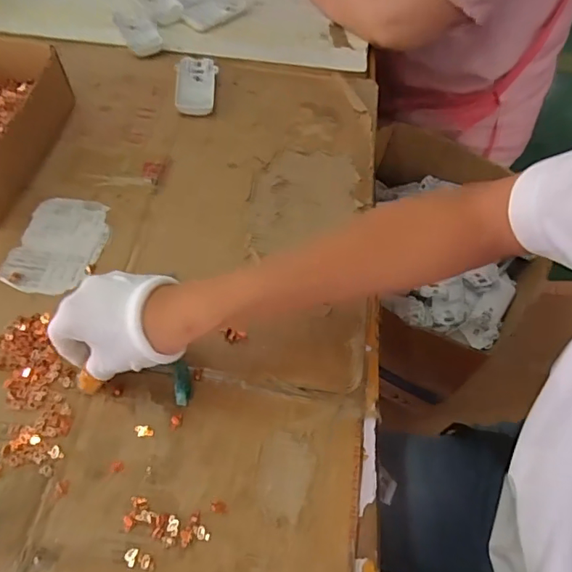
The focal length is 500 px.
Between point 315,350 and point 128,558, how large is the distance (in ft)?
0.717

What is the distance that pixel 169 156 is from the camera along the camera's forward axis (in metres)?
0.577

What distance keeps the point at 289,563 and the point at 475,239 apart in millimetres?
272

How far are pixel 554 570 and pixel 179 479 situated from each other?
277mm

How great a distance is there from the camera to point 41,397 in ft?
1.355

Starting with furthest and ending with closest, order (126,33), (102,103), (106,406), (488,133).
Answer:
(488,133) → (126,33) → (102,103) → (106,406)

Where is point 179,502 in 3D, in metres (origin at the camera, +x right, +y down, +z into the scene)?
(-0.080, 0.163, 0.373)

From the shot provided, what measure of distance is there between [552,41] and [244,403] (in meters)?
0.759

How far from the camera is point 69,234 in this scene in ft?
1.681

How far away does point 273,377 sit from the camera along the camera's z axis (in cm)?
43.5

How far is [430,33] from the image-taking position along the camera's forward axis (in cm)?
69.7

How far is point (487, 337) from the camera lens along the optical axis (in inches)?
27.57

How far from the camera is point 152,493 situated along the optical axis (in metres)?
0.376

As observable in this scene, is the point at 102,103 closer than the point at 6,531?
No

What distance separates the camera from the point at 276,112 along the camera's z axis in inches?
24.49

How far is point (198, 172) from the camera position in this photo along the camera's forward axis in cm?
57.0

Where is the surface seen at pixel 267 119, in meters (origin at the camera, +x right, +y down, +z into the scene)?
(-0.022, -0.198, 0.614)

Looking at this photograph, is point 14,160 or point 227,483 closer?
point 227,483

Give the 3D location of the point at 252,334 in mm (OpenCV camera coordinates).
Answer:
(-30, 44, 453)

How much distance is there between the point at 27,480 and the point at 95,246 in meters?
0.223

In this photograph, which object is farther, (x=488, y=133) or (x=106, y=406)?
(x=488, y=133)

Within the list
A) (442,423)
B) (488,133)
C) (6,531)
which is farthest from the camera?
(488,133)

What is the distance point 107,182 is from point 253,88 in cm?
22.4
